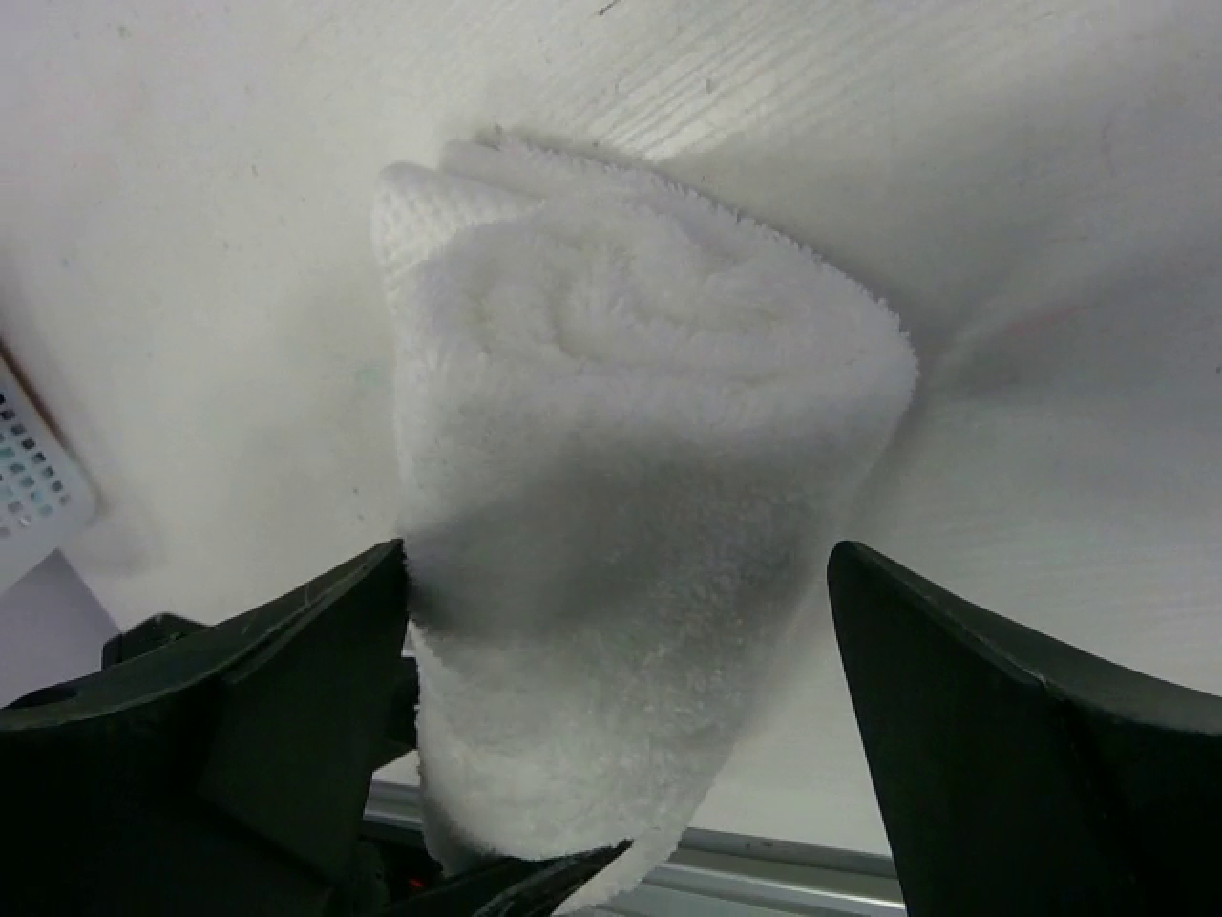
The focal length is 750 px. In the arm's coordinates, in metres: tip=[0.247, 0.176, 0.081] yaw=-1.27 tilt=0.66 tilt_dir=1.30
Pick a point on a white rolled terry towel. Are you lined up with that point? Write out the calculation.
White rolled terry towel: at (631, 537)
Spot straight below the gripper: (619, 560)
Offset right in the image ~ 0.007 m
Offset up in the image ~ 0.012 m
Image right, in the arm's axes = (cos(yaw), sin(yaw)) = (cos(-1.27), sin(-1.27)) = (0.296, -0.955)
Image up, in the arm's axes = (-sin(yaw), cos(yaw)) = (0.955, 0.296)
Move = offset right * image right + offset up * image up = 0.007 * (0.296, -0.955) + 0.012 * (0.955, 0.296) = (0.014, -0.003) m
New position = tip + move = (0.247, 0.176) + (0.014, -0.003) = (0.261, 0.173) m
Distance to move = sqrt(0.014**2 + (-0.003)**2) = 0.014 m
Lined up (within 0.02 m)? 0.014 < 0.02, so yes
